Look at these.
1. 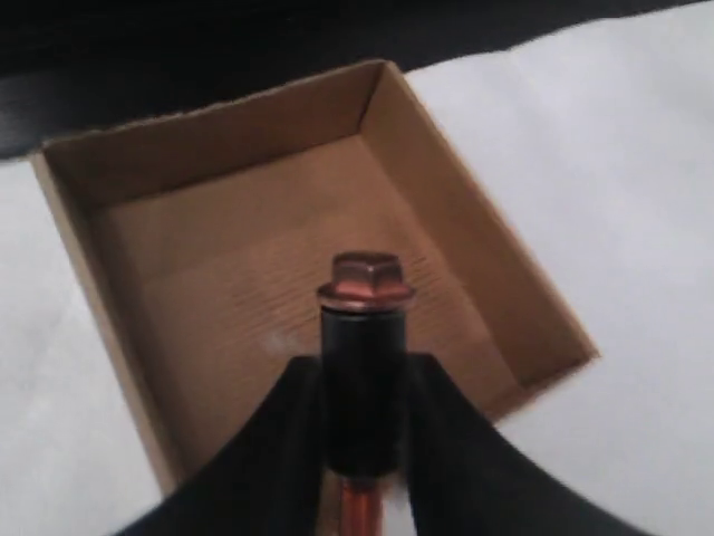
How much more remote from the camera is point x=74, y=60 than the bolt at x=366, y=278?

15.0 cm.

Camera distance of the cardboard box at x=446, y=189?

23.1 cm.

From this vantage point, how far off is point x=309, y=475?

9.3 cm.

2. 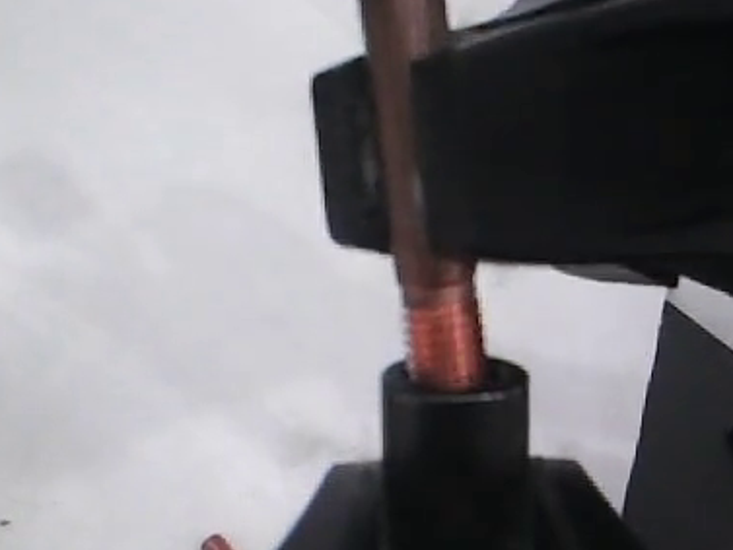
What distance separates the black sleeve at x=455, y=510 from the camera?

10.2 cm.

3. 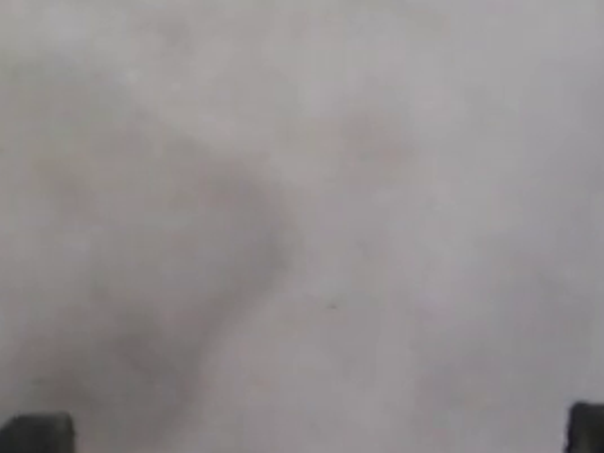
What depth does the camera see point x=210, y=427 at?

18.3 cm.

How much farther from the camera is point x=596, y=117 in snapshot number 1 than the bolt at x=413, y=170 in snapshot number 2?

21.6 cm.

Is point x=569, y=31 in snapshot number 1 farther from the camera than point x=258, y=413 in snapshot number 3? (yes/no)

Yes.

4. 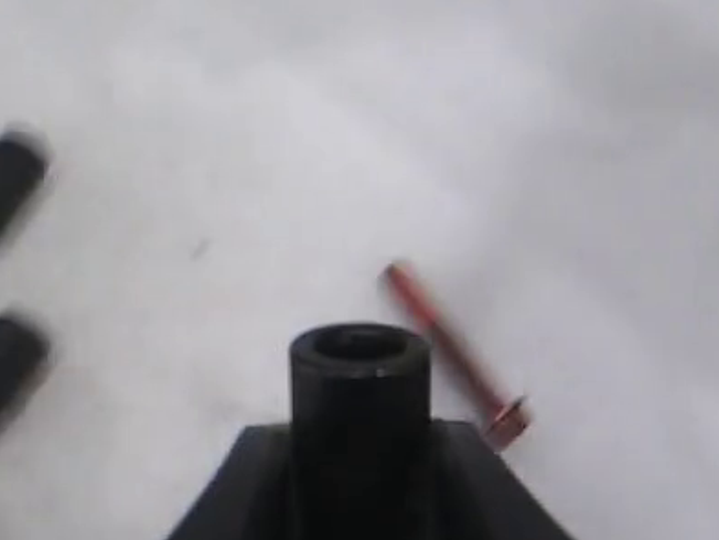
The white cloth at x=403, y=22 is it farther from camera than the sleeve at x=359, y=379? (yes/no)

Yes.

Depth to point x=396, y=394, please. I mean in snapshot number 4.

10.2 cm.

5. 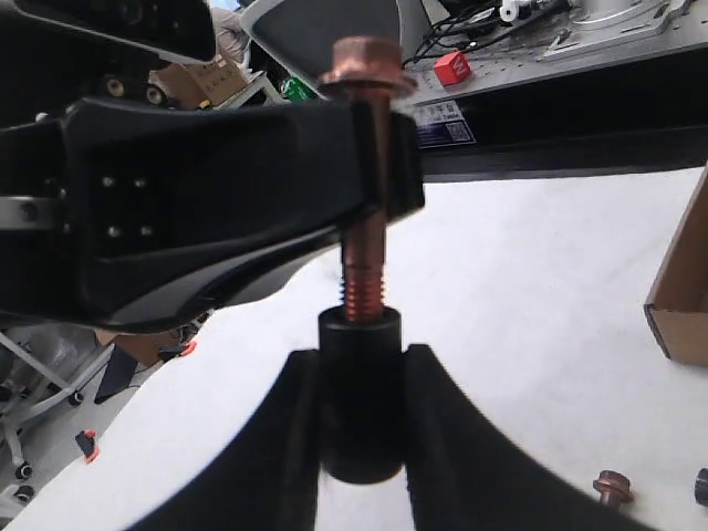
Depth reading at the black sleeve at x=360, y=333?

10.4 cm.

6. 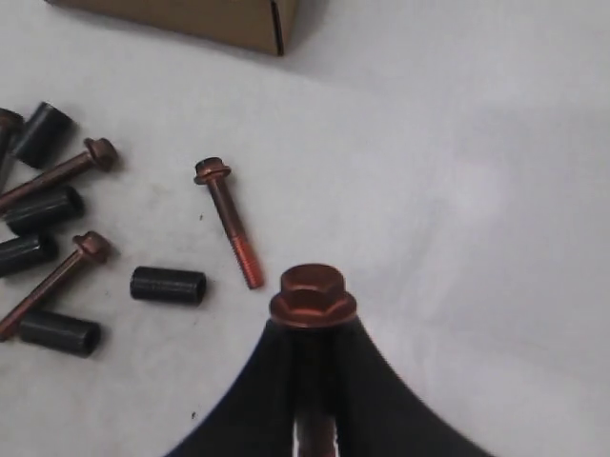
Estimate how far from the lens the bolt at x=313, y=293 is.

9.9 cm.

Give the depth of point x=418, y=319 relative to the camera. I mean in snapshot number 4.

25.2 cm.

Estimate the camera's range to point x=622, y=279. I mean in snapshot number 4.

28.6 cm.

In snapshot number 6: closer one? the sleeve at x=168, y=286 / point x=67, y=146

The sleeve at x=168, y=286.

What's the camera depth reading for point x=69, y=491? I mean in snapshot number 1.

17.0 cm.

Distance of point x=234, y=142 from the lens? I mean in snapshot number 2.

52.0 cm.

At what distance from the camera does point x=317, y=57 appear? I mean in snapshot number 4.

26.3 cm.

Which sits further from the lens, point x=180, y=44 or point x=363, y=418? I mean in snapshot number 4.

Point x=180, y=44.

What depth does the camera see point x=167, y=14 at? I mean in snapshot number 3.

18.6 cm.

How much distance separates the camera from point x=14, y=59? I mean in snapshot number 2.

48.0 cm.

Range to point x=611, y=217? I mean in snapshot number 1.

28.6 cm.

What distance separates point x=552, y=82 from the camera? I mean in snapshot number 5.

56.8 cm.

